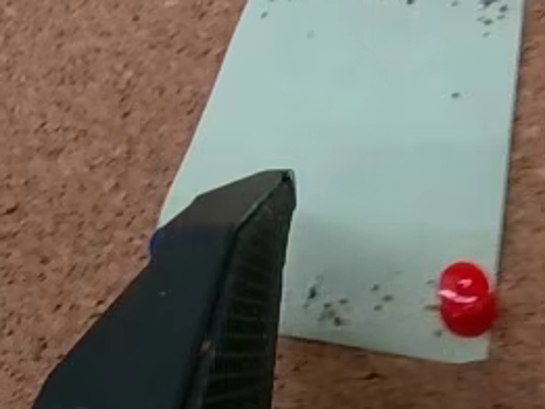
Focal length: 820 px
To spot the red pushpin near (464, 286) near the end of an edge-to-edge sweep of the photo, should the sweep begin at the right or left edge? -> left
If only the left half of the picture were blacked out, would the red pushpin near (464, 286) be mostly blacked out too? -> no
